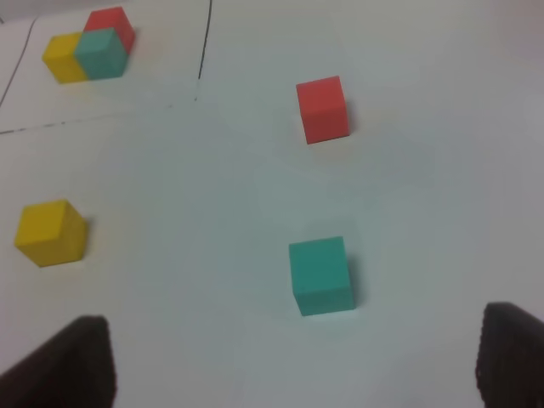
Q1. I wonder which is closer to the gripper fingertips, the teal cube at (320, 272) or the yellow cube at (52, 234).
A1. the teal cube

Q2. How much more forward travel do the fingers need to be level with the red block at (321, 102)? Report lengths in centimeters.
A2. approx. 35.3 centimeters

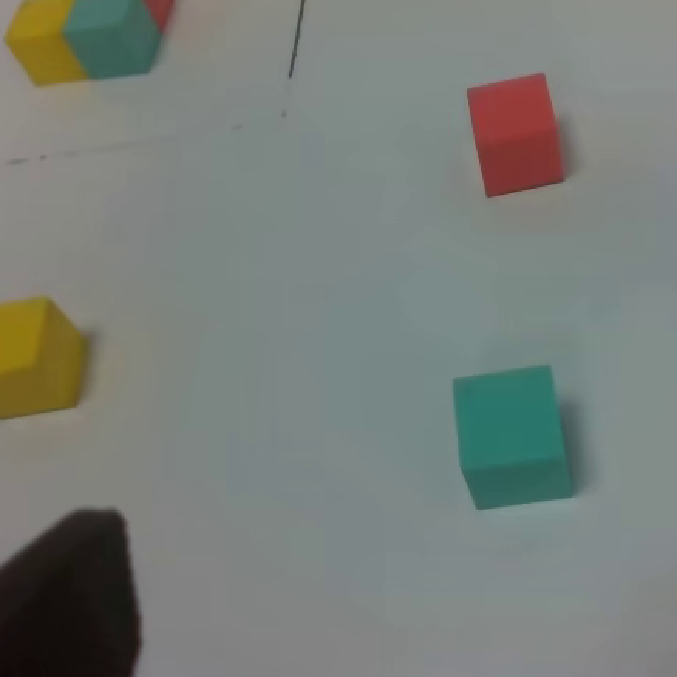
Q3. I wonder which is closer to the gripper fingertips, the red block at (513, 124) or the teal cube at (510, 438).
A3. the teal cube

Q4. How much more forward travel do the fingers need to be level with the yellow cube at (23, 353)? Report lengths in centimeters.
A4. approx. 27.6 centimeters

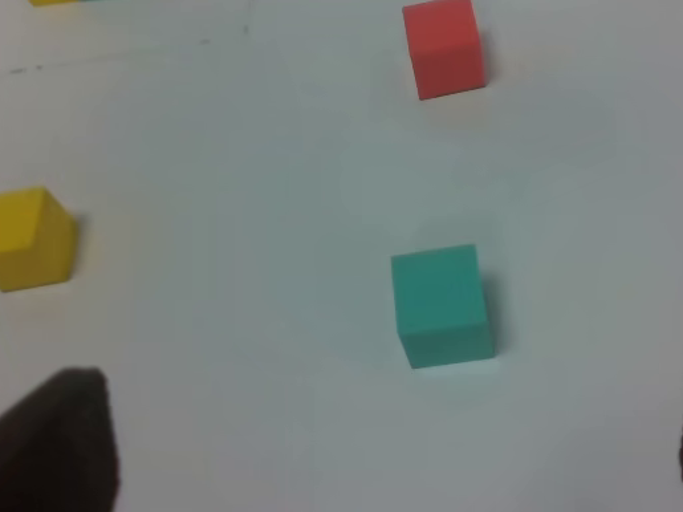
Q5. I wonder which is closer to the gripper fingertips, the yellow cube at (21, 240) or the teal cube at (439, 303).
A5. the teal cube

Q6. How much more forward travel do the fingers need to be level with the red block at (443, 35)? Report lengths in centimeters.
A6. approx. 35.3 centimeters

